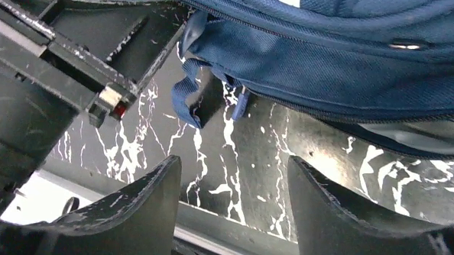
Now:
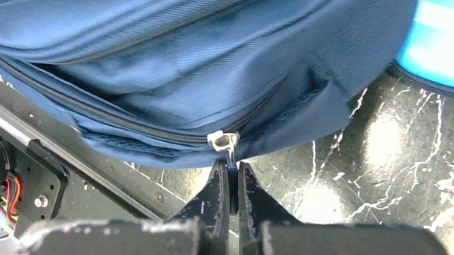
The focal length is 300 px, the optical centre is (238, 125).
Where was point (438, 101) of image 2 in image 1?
out of view
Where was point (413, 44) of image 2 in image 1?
out of view
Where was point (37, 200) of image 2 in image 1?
out of view
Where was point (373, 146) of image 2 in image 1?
out of view
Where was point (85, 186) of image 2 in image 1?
out of view
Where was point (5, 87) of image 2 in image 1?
[114, 182]
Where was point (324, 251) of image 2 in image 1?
moved
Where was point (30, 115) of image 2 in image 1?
hidden
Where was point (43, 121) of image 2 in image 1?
hidden
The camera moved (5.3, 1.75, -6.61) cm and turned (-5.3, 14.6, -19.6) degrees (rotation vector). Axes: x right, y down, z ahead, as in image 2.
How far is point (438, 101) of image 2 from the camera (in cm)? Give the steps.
In image 1: out of view, so can't triangulate
Depth ≈ 20.3 cm
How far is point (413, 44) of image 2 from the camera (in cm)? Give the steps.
In image 1: out of view, so can't triangulate
Depth ≈ 18.1 cm
